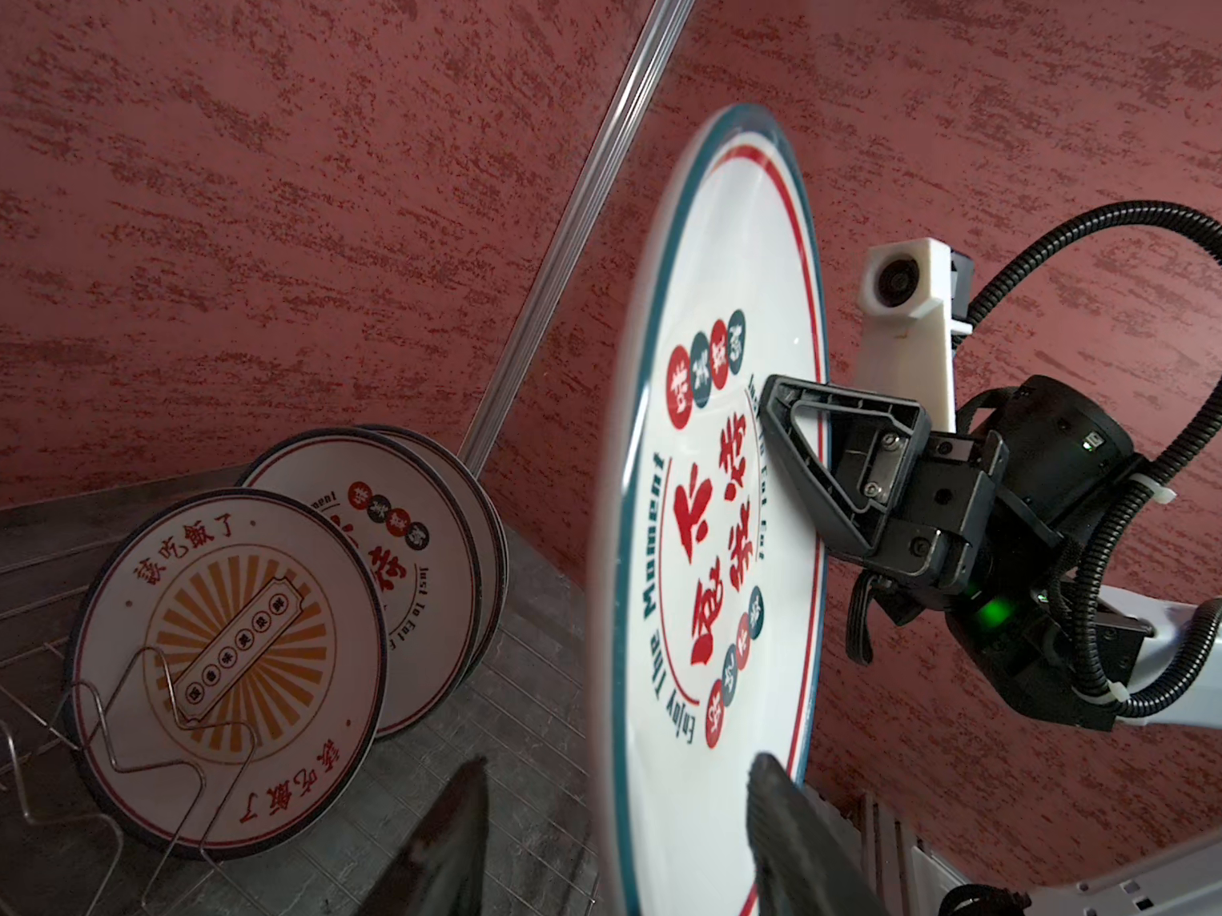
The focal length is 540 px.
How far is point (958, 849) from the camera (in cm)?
66.2
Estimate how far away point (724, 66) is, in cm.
71.4
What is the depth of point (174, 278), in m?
0.429
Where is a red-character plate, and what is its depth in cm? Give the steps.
Position in the image: (343, 468)
Opposite edges: (315, 430), (455, 682)
Size in the image = sqrt((455 - 315)**2 + (682 - 430)**2) = 288 px
Physical size ~ 18.2 cm
Distance from the camera = focal length * physical size / size in the image = 540 * 18.2 / 288 = 34.1 cm
